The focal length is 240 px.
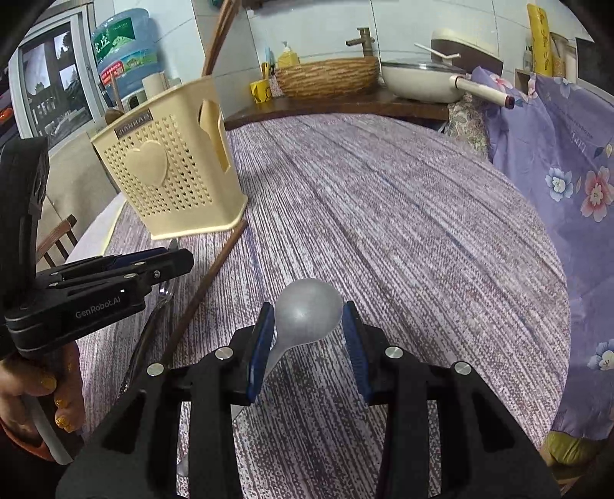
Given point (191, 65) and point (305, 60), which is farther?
point (305, 60)

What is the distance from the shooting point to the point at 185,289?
0.619ft

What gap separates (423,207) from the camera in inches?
8.36

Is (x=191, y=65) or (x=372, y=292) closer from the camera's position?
(x=372, y=292)

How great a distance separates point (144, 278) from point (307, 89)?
732 mm

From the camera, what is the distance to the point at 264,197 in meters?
0.27

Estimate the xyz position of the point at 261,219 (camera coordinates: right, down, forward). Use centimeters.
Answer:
(-4.7, -2.9, 23.9)

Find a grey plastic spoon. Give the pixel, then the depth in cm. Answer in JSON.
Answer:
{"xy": [309, 311], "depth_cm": 11.6}

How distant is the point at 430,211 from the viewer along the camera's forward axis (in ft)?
0.68

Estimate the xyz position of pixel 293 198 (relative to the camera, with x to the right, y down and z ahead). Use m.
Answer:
(-0.016, -0.055, 0.258)

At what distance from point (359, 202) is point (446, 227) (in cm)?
9.1

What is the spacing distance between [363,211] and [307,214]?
55 millimetres

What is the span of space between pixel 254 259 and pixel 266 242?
0.02 m

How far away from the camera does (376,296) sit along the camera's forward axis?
156 millimetres

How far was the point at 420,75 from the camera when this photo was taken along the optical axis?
451mm

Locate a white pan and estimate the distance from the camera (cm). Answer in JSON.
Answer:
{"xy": [422, 81], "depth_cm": 46.2}

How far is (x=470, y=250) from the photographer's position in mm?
165

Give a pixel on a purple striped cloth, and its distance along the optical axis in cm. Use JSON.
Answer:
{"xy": [384, 215], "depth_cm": 21.3}

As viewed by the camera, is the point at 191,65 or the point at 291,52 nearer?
the point at 191,65

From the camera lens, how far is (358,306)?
15.2cm
